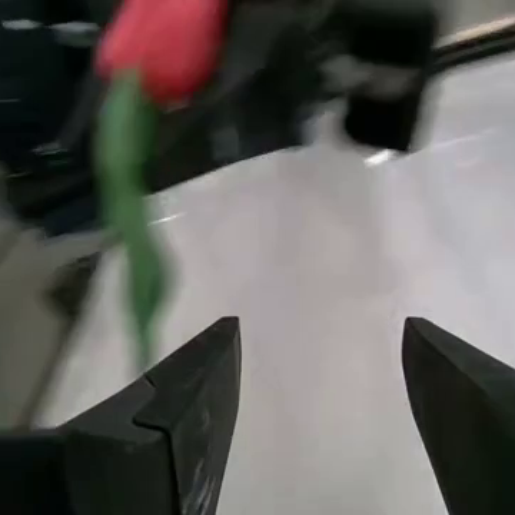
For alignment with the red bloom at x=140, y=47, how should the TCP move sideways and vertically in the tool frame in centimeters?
left 6.0 cm; up 6.9 cm
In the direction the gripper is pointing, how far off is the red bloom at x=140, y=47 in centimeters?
8.6 cm
